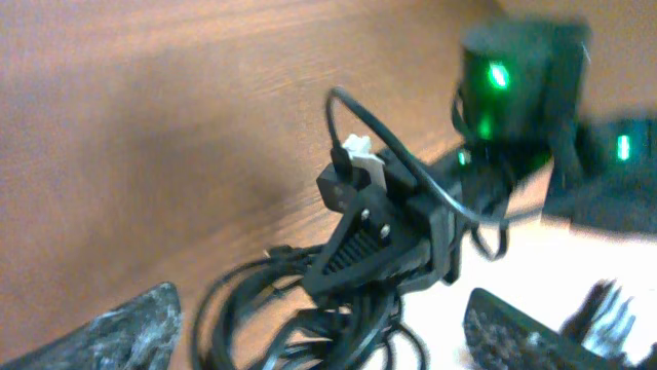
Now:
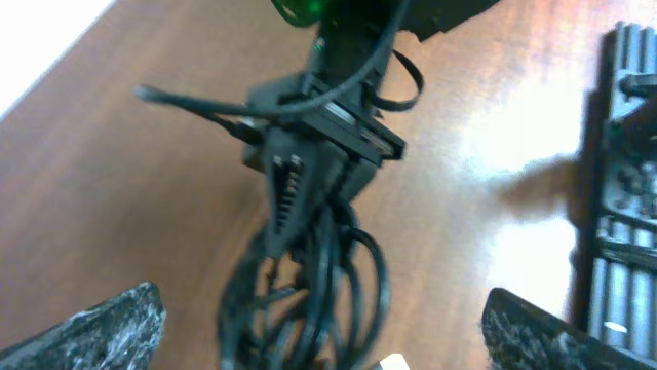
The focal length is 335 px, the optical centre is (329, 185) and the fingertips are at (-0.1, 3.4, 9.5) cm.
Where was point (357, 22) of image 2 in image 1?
[500, 161]
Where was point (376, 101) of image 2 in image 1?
[476, 237]
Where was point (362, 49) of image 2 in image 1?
[494, 187]
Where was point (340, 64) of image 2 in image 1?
[472, 186]
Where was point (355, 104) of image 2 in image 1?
[461, 226]
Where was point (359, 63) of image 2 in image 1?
[484, 192]
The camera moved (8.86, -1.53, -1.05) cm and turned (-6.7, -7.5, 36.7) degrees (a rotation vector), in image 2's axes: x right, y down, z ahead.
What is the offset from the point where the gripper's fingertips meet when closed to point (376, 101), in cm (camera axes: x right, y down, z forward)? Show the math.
Match in image 1: (476, 237)
Lens distortion: small
Corrected for the turn = (476, 237) rotated by (6.7, 7.5, -36.7) degrees = (520, 83)
Parallax in x = 520 - 376 = 144 px
Pixels from centre = 520 - 329 = 191 px
Depth = (focal length * move right - pixels from centre * move ahead) / parallax = (335 * 8.86 - 191 * (-1.05)) / 144 = (2968.1 - (-200.55)) / 144 = 3168.65 / 144 = 22.0 cm
Right of the camera = (x - centre x) * depth / focal length = (376 - 329) * 22.0 / 335 = 3.1 cm
Down from the camera = (y - centre y) * depth / focal length = (101 - 185) * 22.0 / 335 = -5.5 cm
Offset = (right, down, depth) - fingertips = (3.1, -5.5, 22.0) - (-0.1, 3.4, 9.5) = (3.2, -8.9, 12.5) cm
Is that point where the fingertips would close? no
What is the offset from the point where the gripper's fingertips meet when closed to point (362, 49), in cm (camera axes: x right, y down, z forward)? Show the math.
Match in image 1: (494, 187)
Lens distortion: small
Corrected for the turn = (494, 187) rotated by (6.7, 7.5, -36.7) degrees = (506, 25)
Parallax in x = 506 - 362 = 144 px
Pixels from centre = 506 - 329 = 177 px
Depth = (focal length * move right - pixels from centre * move ahead) / parallax = (335 * 8.86 - 177 * (-1.05)) / 144 = (2968.1 - (-185.85)) / 144 = 3153.95 / 144 = 21.9 cm
Right of the camera = (x - centre x) * depth / focal length = (362 - 329) * 21.9 / 335 = 2.2 cm
Down from the camera = (y - centre y) * depth / focal length = (49 - 185) * 21.9 / 335 = -8.9 cm
Offset = (right, down, depth) - fingertips = (2.2, -8.9, 21.9) - (-0.1, 3.4, 9.5) = (2.3, -12.3, 12.4) cm
Is that point where the fingertips would close? no
